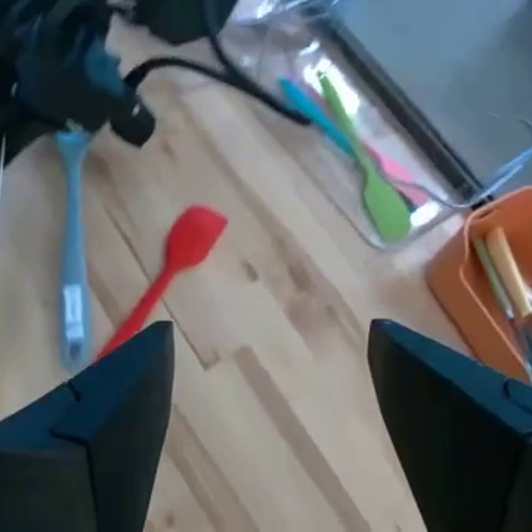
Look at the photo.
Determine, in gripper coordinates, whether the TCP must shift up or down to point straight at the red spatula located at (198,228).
down
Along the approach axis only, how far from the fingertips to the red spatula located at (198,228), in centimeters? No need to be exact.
31 cm
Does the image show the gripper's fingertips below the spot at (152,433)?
no
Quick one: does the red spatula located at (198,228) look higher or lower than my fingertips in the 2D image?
higher
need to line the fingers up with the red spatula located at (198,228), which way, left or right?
left
